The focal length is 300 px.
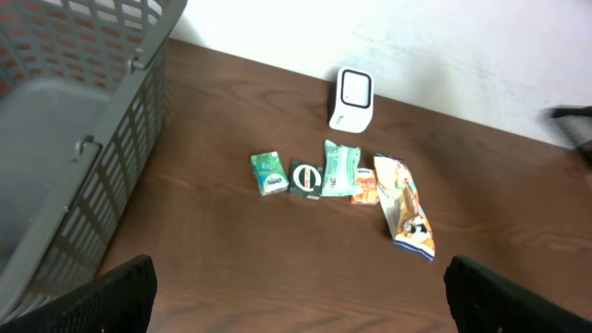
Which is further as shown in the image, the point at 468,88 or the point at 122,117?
the point at 468,88

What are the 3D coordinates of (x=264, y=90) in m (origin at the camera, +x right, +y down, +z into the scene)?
(-0.076, -0.174, 0.679)

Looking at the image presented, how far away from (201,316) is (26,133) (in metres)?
0.408

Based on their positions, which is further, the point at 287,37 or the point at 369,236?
the point at 287,37

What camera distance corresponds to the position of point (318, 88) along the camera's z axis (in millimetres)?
733

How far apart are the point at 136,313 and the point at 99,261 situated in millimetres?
382

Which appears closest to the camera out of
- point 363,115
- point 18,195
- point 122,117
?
point 122,117

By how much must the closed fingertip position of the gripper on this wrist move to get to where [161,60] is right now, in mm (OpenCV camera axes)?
(-172, -169, 284)

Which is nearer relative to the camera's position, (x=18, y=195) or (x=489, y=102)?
(x=18, y=195)

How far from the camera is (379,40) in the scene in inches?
25.70

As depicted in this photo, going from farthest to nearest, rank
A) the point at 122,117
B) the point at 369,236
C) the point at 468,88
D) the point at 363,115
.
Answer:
the point at 468,88
the point at 363,115
the point at 369,236
the point at 122,117

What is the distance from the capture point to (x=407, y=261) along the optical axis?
0.582 m

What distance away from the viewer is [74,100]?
0.533 m

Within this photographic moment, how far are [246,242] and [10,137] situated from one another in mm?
411

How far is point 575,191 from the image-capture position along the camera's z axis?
0.846 m

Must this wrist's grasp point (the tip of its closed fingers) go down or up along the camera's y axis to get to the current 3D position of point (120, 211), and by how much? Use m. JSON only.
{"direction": "down", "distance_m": 0.028}

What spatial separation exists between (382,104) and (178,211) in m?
0.553

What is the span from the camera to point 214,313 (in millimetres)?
447

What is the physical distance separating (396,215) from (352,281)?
0.144 m

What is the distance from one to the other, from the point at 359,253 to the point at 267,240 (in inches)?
6.89

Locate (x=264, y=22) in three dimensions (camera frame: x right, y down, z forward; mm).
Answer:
(-71, -305, 630)

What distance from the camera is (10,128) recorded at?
47.9cm

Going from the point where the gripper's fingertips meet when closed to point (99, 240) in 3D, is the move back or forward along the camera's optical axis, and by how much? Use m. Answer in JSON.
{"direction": "forward", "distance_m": 0.268}

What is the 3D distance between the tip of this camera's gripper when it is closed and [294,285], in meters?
0.436

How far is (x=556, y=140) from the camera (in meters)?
0.904

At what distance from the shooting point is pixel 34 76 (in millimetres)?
513

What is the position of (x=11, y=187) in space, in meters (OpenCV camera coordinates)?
(-0.426, 0.030, 0.442)
